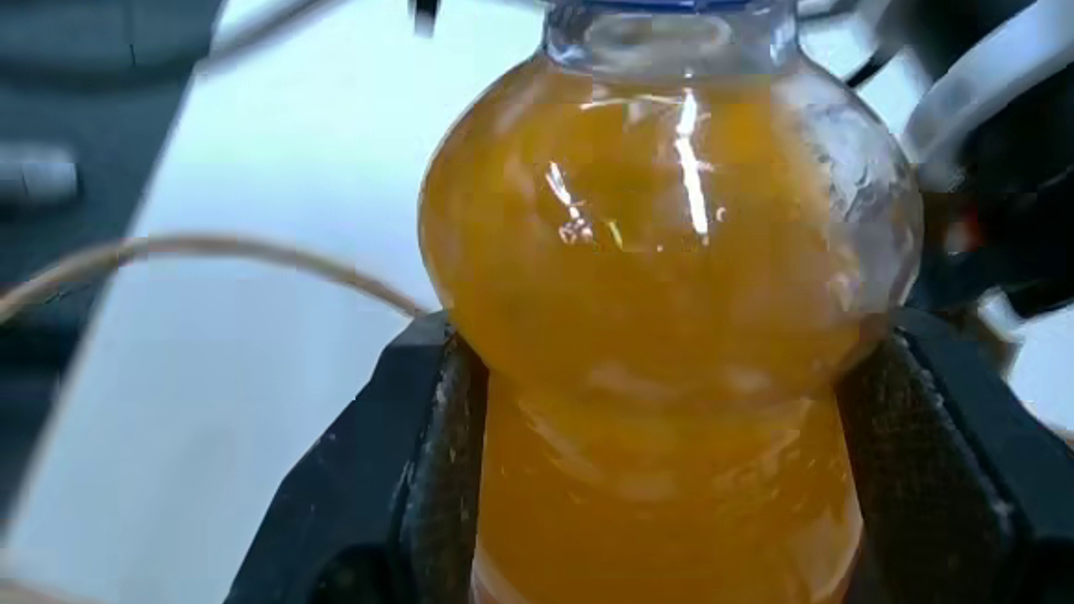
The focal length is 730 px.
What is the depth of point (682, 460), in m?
0.081
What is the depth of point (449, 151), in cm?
8.3
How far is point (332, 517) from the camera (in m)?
0.061
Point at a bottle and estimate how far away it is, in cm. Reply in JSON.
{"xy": [673, 219], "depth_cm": 7.0}
